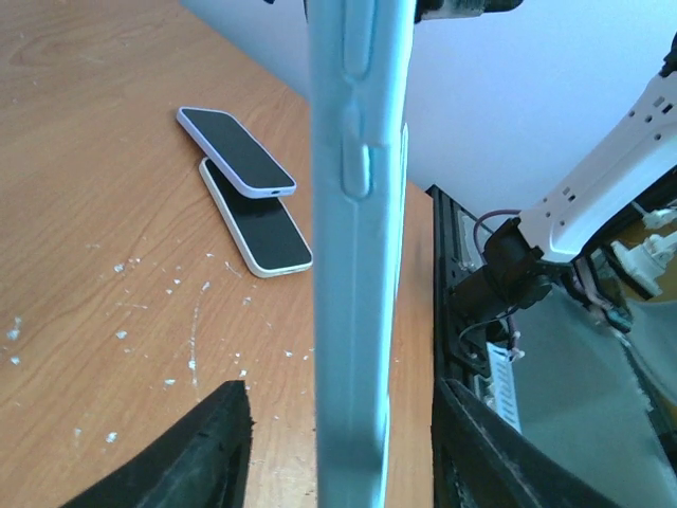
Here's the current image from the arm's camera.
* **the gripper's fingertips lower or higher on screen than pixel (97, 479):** Higher.
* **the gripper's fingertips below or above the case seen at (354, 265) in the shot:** Below.
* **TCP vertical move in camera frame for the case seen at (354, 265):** Up.
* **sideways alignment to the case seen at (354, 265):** Right by 2 mm.
